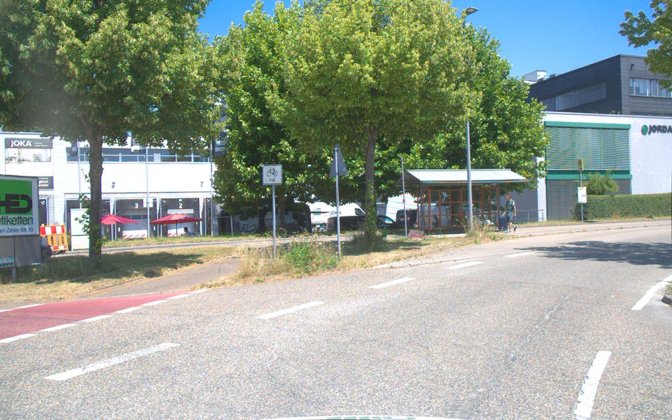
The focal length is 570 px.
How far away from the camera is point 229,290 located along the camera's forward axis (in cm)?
1091

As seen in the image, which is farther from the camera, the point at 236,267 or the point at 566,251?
the point at 566,251

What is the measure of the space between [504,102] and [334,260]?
58.9 ft

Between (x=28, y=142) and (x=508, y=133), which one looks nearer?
(x=508, y=133)

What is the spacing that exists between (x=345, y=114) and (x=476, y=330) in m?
10.3

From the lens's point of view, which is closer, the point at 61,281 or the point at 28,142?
the point at 61,281

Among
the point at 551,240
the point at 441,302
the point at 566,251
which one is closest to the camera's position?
the point at 441,302

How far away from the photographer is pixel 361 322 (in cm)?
736

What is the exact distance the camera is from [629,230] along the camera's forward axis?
81.9 feet

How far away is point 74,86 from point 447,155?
20.3 metres

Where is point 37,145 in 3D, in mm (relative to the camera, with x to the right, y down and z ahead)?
(-25366, -4879, 47248)

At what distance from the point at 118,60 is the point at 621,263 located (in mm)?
12267

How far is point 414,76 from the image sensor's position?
1439 cm

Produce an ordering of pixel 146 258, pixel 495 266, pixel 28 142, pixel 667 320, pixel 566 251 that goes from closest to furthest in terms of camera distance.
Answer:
1. pixel 667 320
2. pixel 495 266
3. pixel 566 251
4. pixel 146 258
5. pixel 28 142

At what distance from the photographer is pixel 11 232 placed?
13.6 meters

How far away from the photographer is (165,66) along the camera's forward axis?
12348 mm

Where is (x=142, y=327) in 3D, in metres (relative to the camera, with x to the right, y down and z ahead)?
(-2.71, 1.56, 7.68)

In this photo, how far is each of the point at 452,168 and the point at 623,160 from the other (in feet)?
63.1

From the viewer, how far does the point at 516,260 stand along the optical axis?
14.0 meters

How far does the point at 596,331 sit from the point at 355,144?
13.1 meters

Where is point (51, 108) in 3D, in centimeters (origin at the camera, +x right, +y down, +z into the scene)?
(-712, -229, 1387)

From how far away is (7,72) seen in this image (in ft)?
37.8

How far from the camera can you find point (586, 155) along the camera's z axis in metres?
38.7
